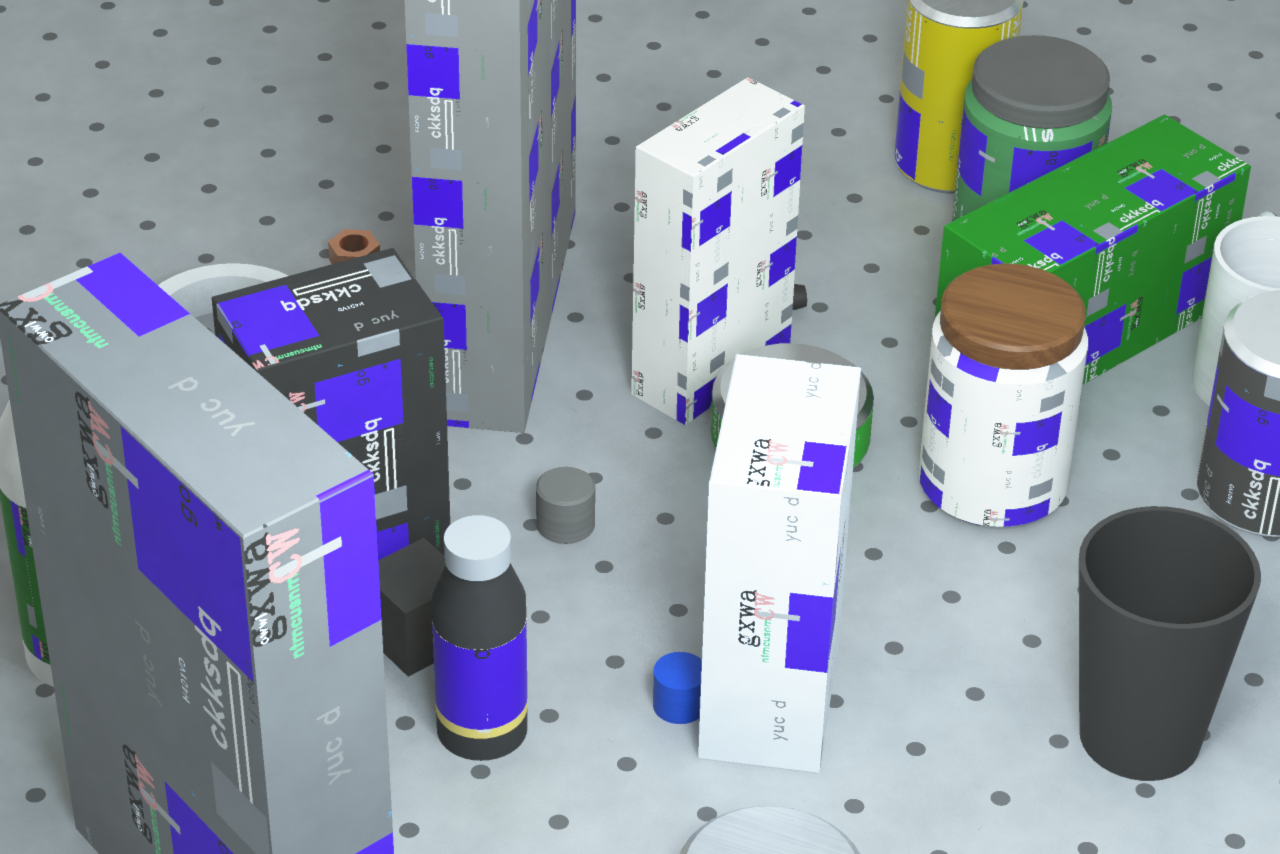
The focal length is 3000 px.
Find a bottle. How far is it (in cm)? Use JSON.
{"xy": [480, 643], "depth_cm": 136.8}
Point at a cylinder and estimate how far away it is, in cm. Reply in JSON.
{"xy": [677, 687], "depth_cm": 142.3}
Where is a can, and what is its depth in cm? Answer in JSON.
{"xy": [943, 81], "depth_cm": 172.4}
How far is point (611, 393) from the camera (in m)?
1.629
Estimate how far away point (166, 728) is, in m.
1.228
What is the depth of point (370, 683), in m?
1.175
